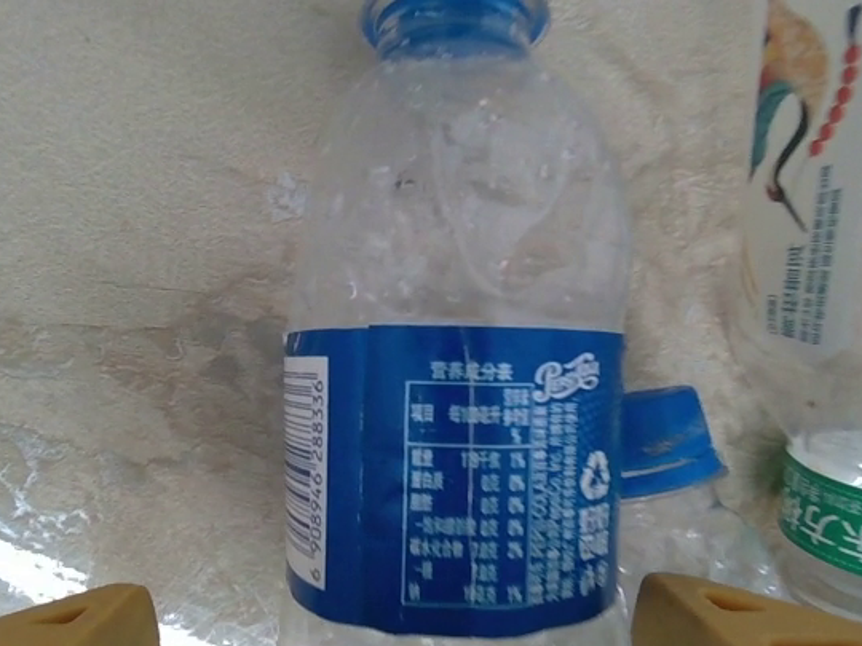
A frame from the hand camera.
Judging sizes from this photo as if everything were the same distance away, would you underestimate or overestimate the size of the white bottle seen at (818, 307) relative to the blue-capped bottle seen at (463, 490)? underestimate
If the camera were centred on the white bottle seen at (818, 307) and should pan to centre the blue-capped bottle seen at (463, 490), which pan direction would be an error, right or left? right
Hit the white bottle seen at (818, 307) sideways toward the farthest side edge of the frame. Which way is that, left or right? left
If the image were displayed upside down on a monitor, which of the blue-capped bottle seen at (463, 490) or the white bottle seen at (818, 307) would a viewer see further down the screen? the white bottle
